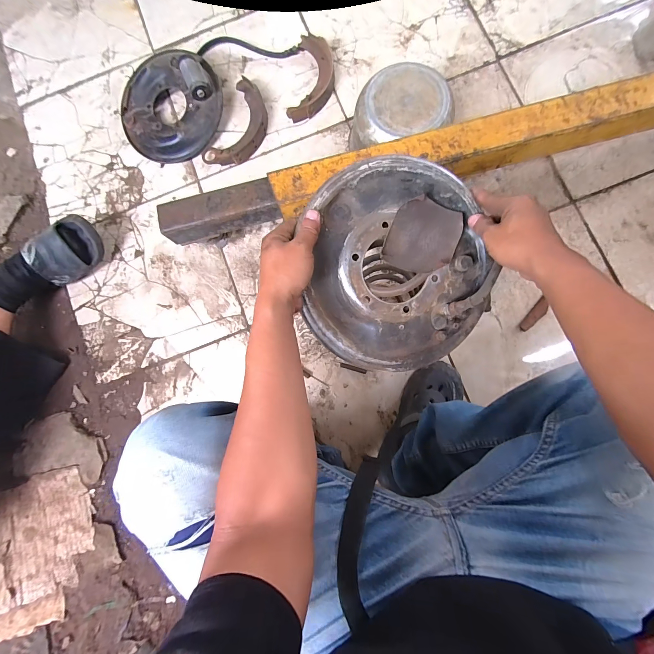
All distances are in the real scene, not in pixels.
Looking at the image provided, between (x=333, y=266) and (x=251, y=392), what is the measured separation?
196mm

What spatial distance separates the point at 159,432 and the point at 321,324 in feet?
0.684

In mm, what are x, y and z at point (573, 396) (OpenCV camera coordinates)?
(295, 84, 368)

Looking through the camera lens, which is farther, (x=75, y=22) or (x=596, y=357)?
(x=75, y=22)

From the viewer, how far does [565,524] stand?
0.309 m

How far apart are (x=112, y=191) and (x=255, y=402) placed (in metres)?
0.805

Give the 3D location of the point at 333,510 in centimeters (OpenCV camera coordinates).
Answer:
(0.7, 19.6, 32.9)

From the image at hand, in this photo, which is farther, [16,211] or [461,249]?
[16,211]

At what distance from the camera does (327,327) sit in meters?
0.395

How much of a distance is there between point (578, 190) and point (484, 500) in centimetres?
73.0

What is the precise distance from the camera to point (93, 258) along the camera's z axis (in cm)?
70.9

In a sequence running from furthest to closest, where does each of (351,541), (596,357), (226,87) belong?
1. (226,87)
2. (351,541)
3. (596,357)

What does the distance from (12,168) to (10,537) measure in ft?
2.901

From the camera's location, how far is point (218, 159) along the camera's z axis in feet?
2.474

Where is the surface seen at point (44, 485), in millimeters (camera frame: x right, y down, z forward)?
(-626, 351, 683)

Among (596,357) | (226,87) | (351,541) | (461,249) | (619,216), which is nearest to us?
(596,357)

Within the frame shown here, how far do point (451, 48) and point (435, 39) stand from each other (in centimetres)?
4.7

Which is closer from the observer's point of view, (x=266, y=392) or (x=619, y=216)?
(x=266, y=392)

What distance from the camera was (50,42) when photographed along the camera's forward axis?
2.704 feet

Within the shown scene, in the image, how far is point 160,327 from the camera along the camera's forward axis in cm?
74.2

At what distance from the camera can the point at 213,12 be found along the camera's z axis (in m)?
0.799

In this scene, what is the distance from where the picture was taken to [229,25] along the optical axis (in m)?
0.796

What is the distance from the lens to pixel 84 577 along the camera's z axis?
0.661m
